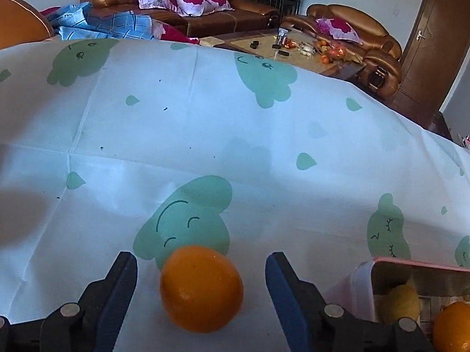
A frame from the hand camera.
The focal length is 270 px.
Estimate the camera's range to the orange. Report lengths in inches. 3.7 inches
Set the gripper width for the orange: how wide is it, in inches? 1.3 inches
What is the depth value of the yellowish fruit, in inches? 4.2 inches
